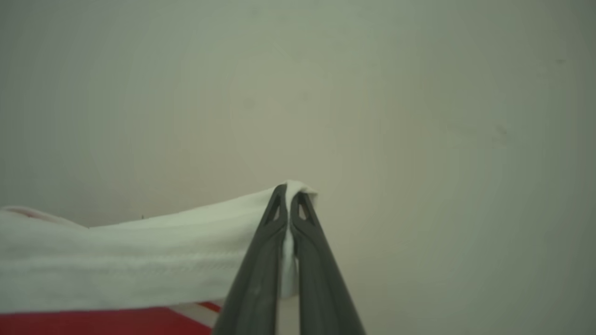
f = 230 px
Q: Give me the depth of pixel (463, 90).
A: approx. 29.0 cm
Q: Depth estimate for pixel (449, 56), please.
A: approx. 29.2 cm
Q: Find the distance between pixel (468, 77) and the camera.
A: approx. 28.9 cm
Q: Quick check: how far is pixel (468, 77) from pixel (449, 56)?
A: approx. 3.8 cm
